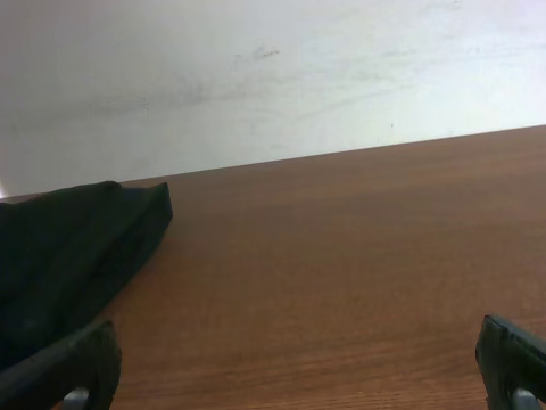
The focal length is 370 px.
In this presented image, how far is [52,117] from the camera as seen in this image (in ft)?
2.028

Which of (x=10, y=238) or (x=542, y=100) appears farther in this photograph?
(x=542, y=100)

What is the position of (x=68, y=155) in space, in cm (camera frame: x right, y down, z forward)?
(-34.4, -8.4, 65.1)

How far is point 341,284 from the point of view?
0.351m

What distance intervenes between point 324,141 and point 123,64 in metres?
0.331

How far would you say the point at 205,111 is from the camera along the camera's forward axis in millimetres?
599

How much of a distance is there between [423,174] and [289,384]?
0.352 meters

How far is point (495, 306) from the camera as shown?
29.5 cm

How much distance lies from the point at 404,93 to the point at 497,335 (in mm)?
547

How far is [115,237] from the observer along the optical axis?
393mm

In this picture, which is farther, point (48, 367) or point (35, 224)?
point (35, 224)

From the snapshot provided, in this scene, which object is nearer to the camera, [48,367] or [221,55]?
[48,367]

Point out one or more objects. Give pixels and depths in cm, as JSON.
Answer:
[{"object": "wall", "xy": [276, 79], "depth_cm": 56.7}]

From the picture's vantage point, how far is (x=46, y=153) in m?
0.651

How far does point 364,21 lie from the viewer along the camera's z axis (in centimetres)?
51.8

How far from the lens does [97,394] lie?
8.8 centimetres

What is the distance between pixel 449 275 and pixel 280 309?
0.532ft

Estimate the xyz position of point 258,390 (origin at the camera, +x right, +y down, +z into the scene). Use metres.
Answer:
(-0.010, 0.137, 0.273)
